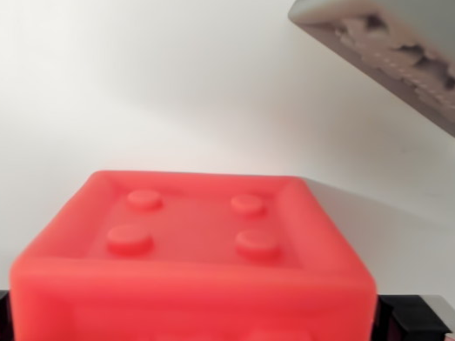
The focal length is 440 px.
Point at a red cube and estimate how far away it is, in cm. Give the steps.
Pixel: (167, 284)
Edges: (11, 283), (373, 283)
Size in the image = 373 − 11 = 362 px
True size ≈ 5.4 cm
Depth = focal length × true size ÷ size in the image = 440 × 5.4 ÷ 362 = 6.6 cm
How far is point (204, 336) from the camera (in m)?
0.069
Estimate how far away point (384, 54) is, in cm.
7.7
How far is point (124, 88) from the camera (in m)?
0.109
